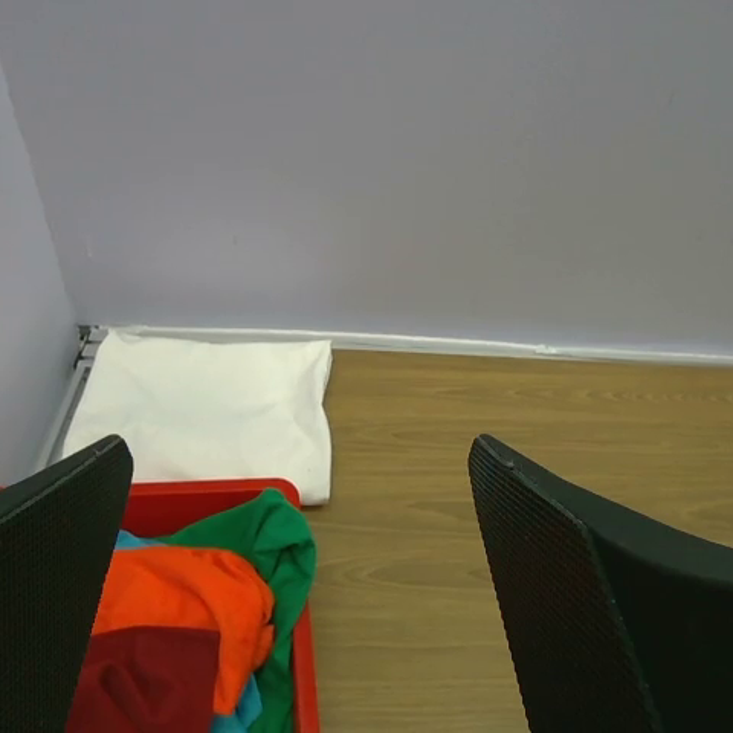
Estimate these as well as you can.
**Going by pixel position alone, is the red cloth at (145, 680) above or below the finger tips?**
Below

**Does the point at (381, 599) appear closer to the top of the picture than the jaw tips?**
No

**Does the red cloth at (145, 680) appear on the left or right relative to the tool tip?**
Left

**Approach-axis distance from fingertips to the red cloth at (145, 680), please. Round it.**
Approximately 1 cm

